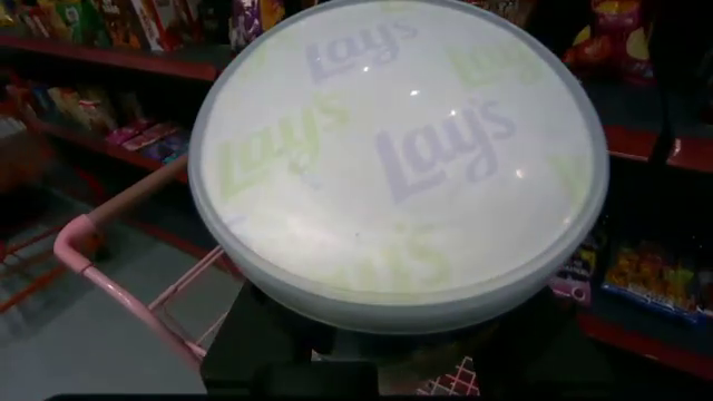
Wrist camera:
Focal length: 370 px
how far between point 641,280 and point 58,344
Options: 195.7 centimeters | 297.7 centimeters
195.7 centimeters

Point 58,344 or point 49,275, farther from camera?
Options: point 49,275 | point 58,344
point 49,275

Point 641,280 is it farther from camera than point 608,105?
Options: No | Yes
Yes

